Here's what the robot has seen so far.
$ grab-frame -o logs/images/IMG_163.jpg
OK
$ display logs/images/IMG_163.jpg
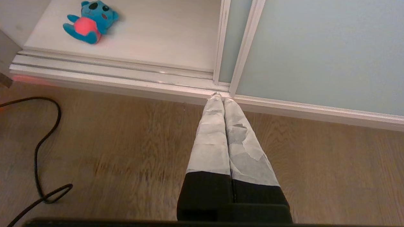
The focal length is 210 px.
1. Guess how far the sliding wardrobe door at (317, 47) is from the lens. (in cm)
47.4
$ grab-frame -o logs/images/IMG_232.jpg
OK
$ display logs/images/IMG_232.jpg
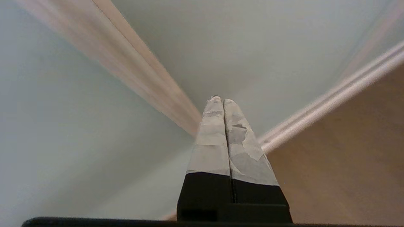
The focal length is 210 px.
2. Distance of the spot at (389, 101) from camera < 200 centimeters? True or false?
true
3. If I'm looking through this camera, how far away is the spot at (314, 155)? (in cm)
81.8
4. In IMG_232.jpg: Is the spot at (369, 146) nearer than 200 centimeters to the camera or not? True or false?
true
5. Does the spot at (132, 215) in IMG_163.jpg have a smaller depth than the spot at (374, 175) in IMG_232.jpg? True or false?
true
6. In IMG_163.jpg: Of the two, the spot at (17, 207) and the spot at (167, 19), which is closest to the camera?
spot at (17, 207)
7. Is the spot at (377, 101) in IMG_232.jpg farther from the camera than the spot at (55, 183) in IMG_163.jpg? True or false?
true
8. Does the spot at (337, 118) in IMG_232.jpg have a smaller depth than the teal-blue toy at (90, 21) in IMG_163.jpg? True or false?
false
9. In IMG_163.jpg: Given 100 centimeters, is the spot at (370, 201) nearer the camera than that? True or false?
true
